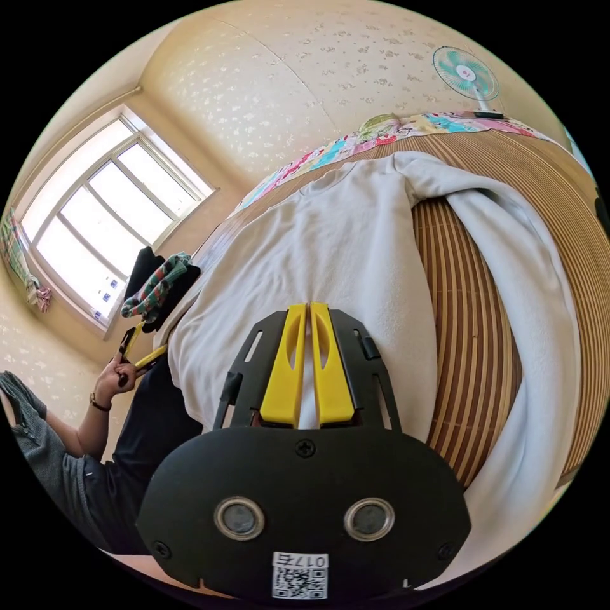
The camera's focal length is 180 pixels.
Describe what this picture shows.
A black and yellow gripper is held over a pale long-sleeved garment spread on a striped brown mat, with a person, a bright window and a fan around it.
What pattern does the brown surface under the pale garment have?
Narrow brown and tan stripes
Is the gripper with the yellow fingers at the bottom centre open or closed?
The gripper is closed or very nearly closed, with its yellow fingers close together.
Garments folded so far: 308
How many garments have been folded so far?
So far, 308 garments have been folded.
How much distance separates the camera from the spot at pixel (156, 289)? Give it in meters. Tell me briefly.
Depth: 0.55 metres.
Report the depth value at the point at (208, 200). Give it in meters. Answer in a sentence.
It's about 1.71 metres away.
